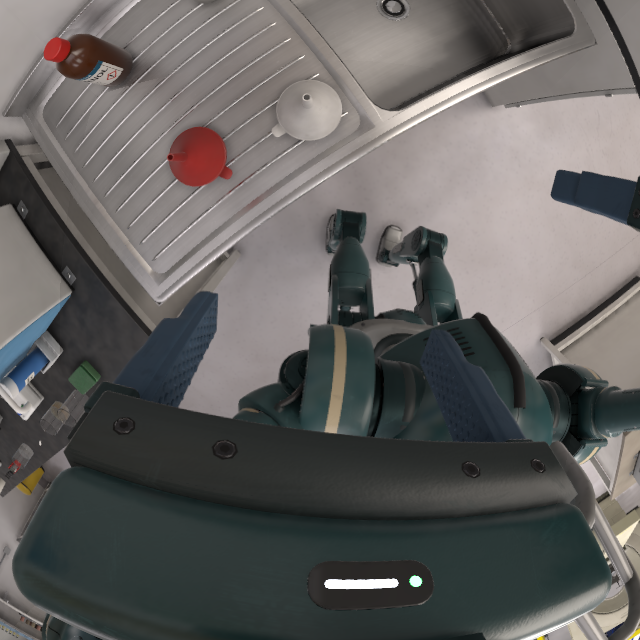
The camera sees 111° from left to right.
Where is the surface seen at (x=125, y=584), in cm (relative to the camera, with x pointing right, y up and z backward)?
(-2.6, -3.5, -2.9)

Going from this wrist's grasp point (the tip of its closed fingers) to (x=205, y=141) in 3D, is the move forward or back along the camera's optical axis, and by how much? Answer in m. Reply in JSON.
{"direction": "forward", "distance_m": 0.342}

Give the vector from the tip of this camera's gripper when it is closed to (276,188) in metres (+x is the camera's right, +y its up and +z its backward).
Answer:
(-0.081, 0.243, -0.413)

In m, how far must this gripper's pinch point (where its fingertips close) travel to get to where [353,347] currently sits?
0.204

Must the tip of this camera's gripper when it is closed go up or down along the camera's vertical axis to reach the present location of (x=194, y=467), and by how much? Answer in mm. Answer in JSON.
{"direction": "down", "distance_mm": 21}

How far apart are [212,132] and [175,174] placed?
10.4 cm

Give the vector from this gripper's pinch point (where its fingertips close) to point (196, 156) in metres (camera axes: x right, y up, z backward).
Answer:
(-0.210, 0.279, -0.332)

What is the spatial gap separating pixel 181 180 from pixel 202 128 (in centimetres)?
10.5

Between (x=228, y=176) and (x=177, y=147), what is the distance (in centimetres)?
11.1

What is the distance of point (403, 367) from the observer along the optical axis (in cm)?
39.3

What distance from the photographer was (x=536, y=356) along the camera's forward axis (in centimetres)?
183.1

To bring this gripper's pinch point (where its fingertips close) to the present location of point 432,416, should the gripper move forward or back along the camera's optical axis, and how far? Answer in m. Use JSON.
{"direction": "forward", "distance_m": 0.196}

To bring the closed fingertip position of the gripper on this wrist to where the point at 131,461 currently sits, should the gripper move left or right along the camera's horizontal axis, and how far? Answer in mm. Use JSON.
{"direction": "left", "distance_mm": 35}

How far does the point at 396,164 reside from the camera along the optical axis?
1344 mm

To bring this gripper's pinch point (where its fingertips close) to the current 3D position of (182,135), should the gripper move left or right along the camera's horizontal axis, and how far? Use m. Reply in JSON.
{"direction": "left", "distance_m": 0.251}

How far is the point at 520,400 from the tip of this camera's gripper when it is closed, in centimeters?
29.6

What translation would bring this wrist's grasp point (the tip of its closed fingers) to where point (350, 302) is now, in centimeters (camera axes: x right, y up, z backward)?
(7.9, 5.1, -73.2)

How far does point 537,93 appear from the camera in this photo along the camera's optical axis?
832mm

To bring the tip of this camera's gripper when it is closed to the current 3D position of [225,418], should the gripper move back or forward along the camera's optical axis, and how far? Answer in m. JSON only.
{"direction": "back", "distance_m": 0.090}

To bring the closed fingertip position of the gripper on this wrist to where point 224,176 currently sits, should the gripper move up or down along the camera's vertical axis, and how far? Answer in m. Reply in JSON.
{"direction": "up", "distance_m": 0.268}
